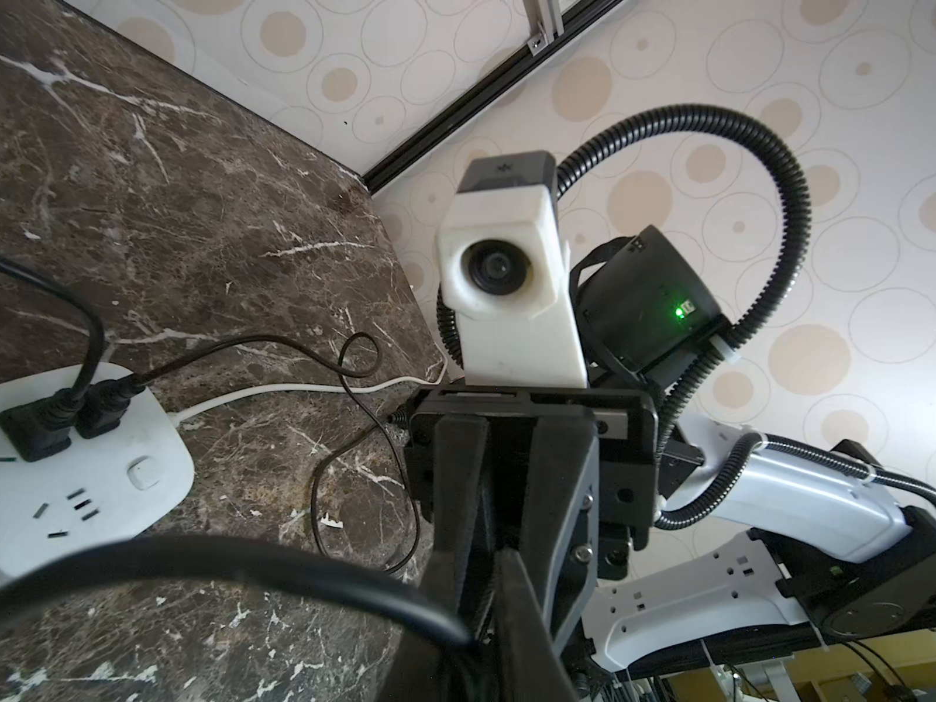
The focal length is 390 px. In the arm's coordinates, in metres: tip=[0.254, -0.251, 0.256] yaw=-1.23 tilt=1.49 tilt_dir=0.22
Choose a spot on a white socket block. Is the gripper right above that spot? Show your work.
White socket block: pixel (33, 493)
Where the gripper would land: below the picture
Error right in the picture ≈ -0.061 m
Error up in the picture ≈ 0.071 m
Picture right, in the arm's axes = (cos(yaw), sin(yaw)) = (cos(-1.23), sin(-1.23)) = (0.334, -0.942)
Picture up, in the arm's axes = (-sin(yaw), cos(yaw)) = (0.942, 0.334)
Move = error right × picture right + error up × picture up = -0.061 × (0.334, -0.942) + 0.071 × (0.942, 0.334) = (0.047, 0.081) m
New position = tip + move = (0.254, -0.251) + (0.047, 0.081) = (0.301, -0.170) m
Length of the move = √(0.047² + 0.081²) = 0.094 m
Lined up (within 0.02 m)? 0.094 ≥ 0.02, so no
